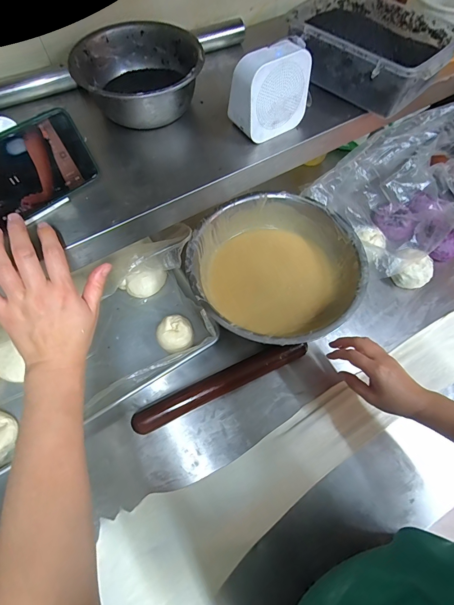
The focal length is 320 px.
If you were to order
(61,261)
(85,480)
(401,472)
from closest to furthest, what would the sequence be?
1. (85,480)
2. (61,261)
3. (401,472)

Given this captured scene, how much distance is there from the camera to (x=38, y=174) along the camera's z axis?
0.340 meters

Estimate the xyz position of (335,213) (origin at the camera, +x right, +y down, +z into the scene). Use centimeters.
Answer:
(21.7, -17.8, 63.4)

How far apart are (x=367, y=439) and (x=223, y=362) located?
275 millimetres

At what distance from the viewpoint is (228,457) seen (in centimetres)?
52.9

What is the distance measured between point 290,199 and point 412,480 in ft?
1.799

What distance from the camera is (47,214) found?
0.369 m

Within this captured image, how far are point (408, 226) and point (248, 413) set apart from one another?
51.9 cm

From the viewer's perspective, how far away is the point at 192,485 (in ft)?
1.633

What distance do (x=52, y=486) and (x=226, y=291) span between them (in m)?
0.441

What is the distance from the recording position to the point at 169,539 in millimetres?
476

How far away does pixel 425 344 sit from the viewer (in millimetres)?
589

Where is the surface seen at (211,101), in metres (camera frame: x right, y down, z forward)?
(-0.023, -0.300, 0.472)

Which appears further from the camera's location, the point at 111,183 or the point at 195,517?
the point at 195,517

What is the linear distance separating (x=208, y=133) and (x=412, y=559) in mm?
529

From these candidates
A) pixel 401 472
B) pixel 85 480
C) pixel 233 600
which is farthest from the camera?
pixel 401 472

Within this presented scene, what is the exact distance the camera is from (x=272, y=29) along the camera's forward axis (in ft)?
1.576

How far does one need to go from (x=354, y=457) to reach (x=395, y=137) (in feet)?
2.155

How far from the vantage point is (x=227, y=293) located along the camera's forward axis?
643 mm

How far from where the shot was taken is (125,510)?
19.39 inches

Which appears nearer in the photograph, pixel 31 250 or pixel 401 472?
pixel 31 250

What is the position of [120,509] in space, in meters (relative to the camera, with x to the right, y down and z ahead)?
(-0.165, 0.322, 0.493)

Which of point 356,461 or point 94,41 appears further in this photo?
point 356,461
